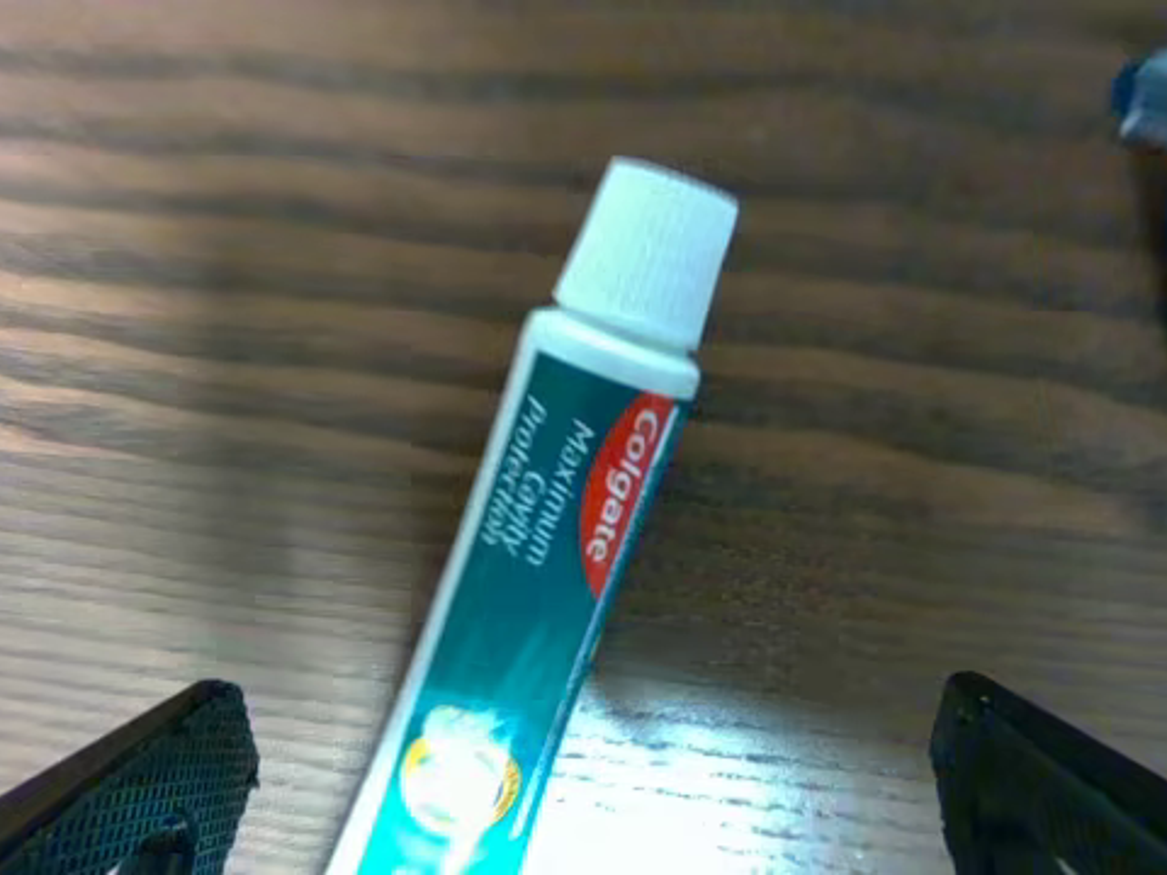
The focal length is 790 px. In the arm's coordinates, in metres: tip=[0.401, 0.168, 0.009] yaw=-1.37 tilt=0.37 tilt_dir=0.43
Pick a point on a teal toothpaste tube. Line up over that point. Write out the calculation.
Teal toothpaste tube: at (601, 380)
Spot straight below the gripper: (566, 709)
Gap right in the picture ≈ 0.004 m
Gap up in the picture ≈ 0.041 m
Picture right, in the arm's axes = (cos(yaw), sin(yaw)) = (cos(-1.37), sin(-1.37)) = (0.199, -0.980)
Picture up, in the arm's axes = (-sin(yaw), cos(yaw)) = (0.980, 0.199)
Move = gap right × picture right + gap up × picture up = 0.004 × (0.199, -0.980) + 0.041 × (0.980, 0.199) = (0.041, 0.004) m
Target = tip + move = (0.401, 0.168) + (0.041, 0.004) = (0.442, 0.172) m
Length of the move = √(0.041² + 0.004²) = 0.041 m
Lined up before the move (within 0.02 m)? 0.041 ≥ 0.02, so no
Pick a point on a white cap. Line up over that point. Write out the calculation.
White cap: at (645, 263)
Spot straight below the gripper: (566, 709)
Gap right in the picture ≈ 0.009 m
Gap up in the picture ≈ 0.054 m
Picture right, in the arm's axes = (cos(yaw), sin(yaw)) = (cos(-1.37), sin(-1.37)) = (0.199, -0.980)
Picture up, in the arm's axes = (-sin(yaw), cos(yaw)) = (0.980, 0.199)
Move = gap right × picture right + gap up × picture up = 0.009 × (0.199, -0.980) + 0.054 × (0.980, 0.199) = (0.055, 0.002) m
Target = tip + move = (0.401, 0.168) + (0.055, 0.002) = (0.456, 0.170) m
Length of the move = √(0.055² + 0.002²) = 0.055 m
Lined up before the move (within 0.02 m)? 0.055 ≥ 0.02, so no
